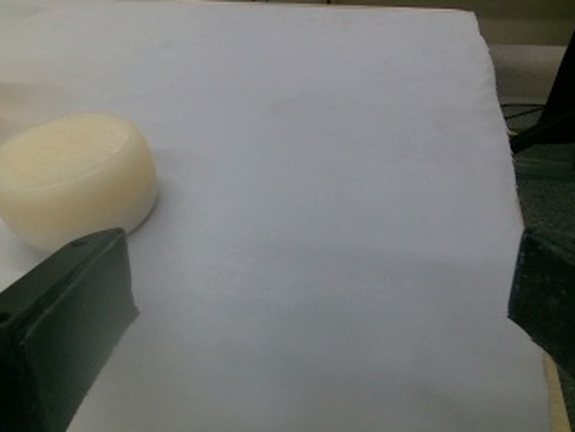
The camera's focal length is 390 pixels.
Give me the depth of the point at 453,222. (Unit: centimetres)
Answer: 17.4
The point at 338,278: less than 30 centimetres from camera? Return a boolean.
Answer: true
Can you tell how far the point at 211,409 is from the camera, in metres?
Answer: 0.121
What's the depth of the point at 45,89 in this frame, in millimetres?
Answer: 287
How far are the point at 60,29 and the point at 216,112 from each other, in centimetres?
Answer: 24.4
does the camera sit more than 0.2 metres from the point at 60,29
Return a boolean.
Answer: true
